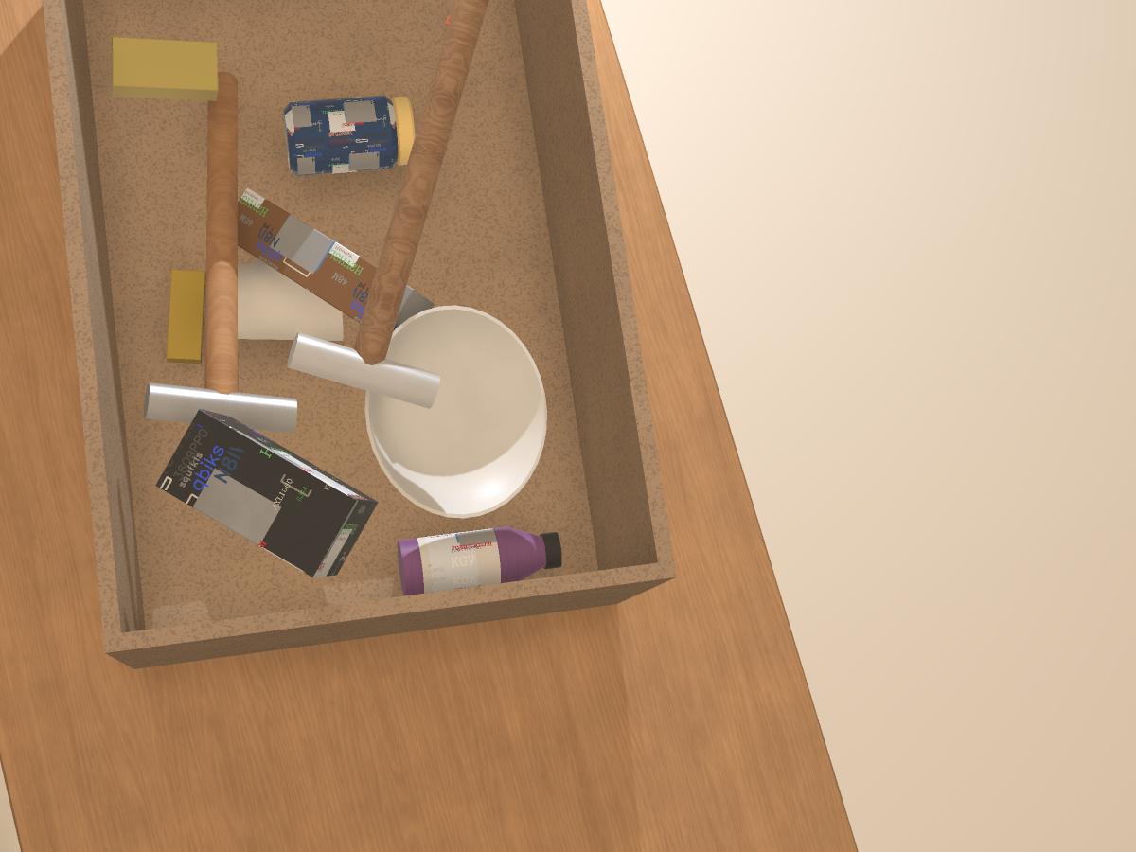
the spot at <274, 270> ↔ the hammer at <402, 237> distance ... 0.16 m
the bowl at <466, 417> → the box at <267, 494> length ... 0.22 m
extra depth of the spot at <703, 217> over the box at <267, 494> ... 1.01 m
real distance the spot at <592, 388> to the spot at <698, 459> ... 0.15 m
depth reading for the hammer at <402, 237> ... 1.20 m
